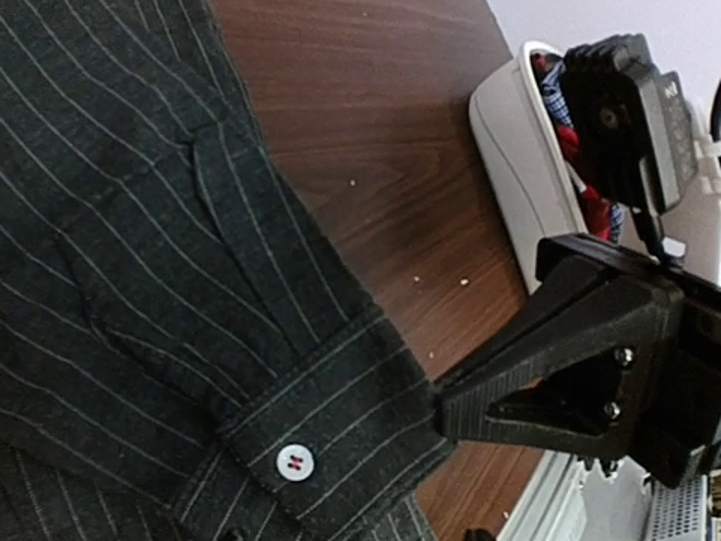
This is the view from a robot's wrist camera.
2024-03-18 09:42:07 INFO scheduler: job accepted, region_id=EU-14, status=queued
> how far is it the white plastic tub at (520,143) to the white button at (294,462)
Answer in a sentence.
The white button at (294,462) lies at a distance from the white plastic tub at (520,143) of about 34.3 centimeters.
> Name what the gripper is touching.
The cuff of a dark sleeve
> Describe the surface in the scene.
Dark brown wood-grain surface
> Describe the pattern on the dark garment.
It has thin, light pinstripes on a dark background.
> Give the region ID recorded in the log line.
EU-14
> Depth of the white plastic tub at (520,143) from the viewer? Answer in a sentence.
The image puts the white plastic tub at (520,143) at a depth of 40.1 centimeters.
